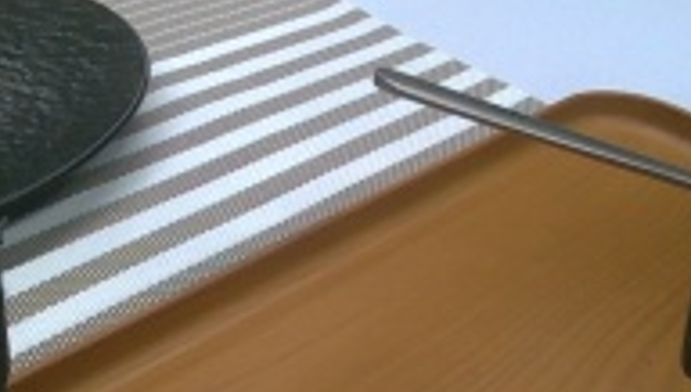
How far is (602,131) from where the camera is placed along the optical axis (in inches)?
13.43

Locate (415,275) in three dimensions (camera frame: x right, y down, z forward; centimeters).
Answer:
(2.2, 2.5, 25.5)

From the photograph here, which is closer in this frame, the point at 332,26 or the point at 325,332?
the point at 325,332

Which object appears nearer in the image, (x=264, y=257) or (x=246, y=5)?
(x=264, y=257)

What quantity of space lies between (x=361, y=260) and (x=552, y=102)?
0.153 metres

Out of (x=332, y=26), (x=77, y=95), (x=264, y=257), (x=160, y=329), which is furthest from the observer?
(x=332, y=26)

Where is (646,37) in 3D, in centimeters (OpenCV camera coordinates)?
(15.8, -8.4, 43.4)

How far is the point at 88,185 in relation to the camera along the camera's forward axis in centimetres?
27.7

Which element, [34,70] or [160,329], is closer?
[160,329]

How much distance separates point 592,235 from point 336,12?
0.662 feet

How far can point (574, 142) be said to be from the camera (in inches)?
8.31

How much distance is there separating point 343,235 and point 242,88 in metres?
0.114

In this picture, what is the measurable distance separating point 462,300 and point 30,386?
13.0 centimetres

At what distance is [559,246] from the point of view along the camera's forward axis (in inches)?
10.81

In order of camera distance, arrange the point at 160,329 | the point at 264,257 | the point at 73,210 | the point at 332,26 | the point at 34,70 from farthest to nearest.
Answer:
the point at 332,26
the point at 34,70
the point at 73,210
the point at 264,257
the point at 160,329

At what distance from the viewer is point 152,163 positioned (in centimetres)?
29.1

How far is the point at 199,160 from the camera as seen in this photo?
29.7cm

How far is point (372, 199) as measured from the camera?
26.8 cm

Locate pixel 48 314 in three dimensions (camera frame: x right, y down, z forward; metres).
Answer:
(-0.088, 0.035, 0.224)

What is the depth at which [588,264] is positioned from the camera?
26.9 cm

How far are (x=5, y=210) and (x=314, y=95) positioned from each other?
144 mm

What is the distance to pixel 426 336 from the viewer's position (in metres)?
0.233
